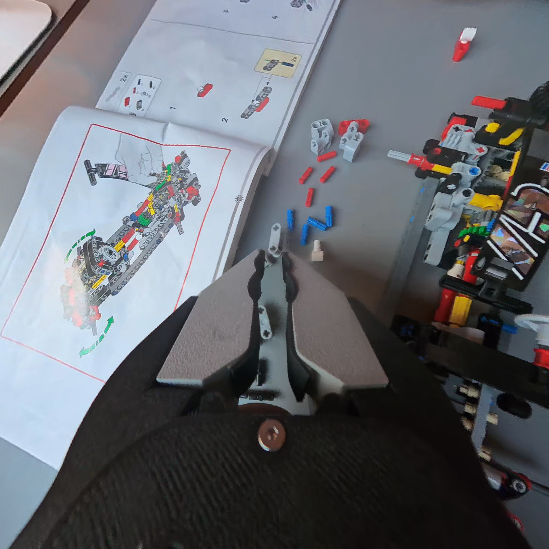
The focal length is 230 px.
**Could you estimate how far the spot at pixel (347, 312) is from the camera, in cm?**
Its depth is about 8.7 centimeters.

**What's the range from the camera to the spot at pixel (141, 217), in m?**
The camera is 0.182 meters from the spot at pixel (141, 217).

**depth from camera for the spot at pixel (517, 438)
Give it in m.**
It's about 0.134 meters away.

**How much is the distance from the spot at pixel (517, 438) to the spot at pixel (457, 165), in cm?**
Around 16.8 centimeters.

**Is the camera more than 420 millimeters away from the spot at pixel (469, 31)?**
No

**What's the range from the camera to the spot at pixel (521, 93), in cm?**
Looks like 18.3 centimeters.

